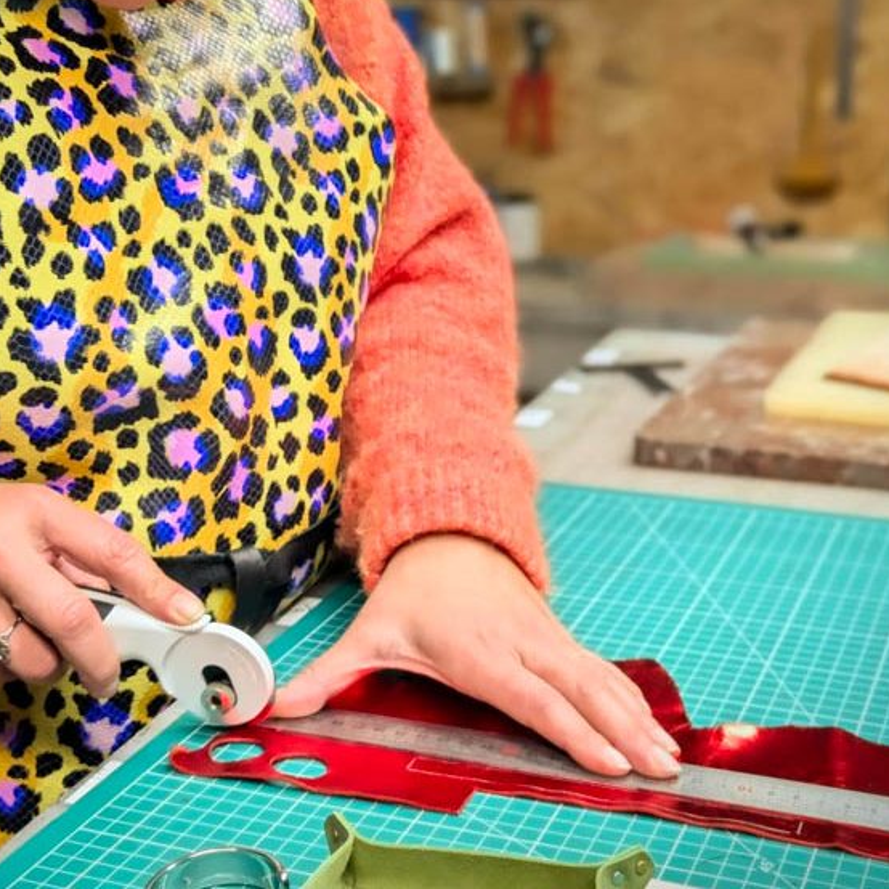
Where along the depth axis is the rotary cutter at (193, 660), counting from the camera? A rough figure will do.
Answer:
In camera coordinates, the rotary cutter at (193, 660) has a depth of 823 millimeters.
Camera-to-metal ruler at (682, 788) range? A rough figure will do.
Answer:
The distance between the camera and the metal ruler at (682, 788) comes out to 813 millimeters.
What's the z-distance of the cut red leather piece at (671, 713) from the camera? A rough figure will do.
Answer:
In this image, the depth of the cut red leather piece at (671, 713) is roughly 865 millimeters.
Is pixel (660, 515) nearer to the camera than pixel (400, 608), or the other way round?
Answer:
When pixel (400, 608) and pixel (660, 515) are compared by distance to the camera, the closer is pixel (400, 608).
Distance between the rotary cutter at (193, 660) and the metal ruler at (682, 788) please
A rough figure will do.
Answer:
Taking depth into account, the rotary cutter at (193, 660) and the metal ruler at (682, 788) are 196 millimeters apart.
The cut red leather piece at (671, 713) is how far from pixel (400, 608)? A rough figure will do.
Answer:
Pixel (400, 608) and the cut red leather piece at (671, 713) are 124 millimeters apart.
